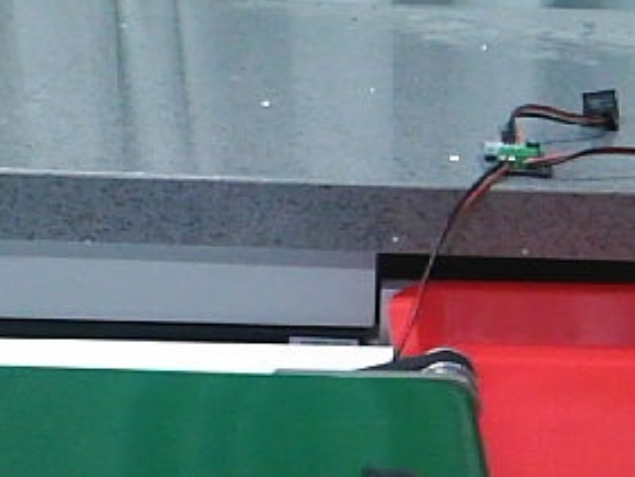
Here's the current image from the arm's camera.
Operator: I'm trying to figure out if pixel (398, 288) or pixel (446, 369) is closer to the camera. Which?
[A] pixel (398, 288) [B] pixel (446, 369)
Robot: [B]
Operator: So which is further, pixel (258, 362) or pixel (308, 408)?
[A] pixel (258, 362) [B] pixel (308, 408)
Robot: [A]
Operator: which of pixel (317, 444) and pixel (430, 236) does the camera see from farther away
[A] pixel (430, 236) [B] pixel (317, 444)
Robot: [A]
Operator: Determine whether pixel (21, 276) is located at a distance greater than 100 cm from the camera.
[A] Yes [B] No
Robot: [B]
